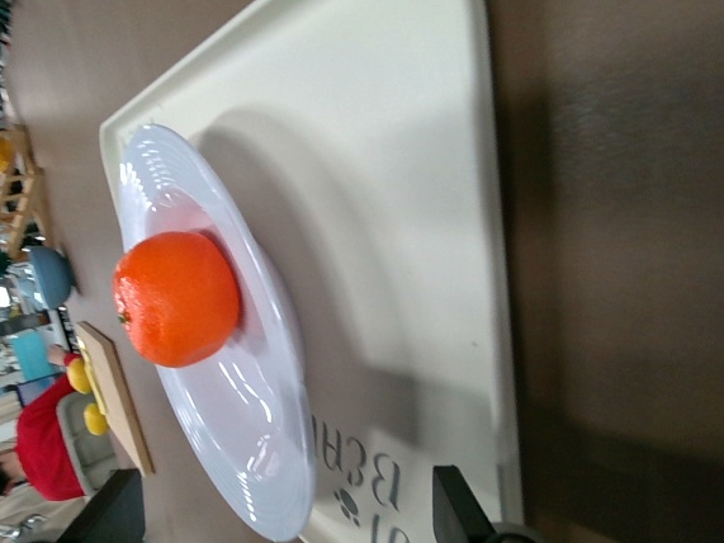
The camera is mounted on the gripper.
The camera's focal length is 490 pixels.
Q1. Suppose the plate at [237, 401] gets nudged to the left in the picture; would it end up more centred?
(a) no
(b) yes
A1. (a) no

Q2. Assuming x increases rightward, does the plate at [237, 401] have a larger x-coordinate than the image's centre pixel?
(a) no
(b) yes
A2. (a) no

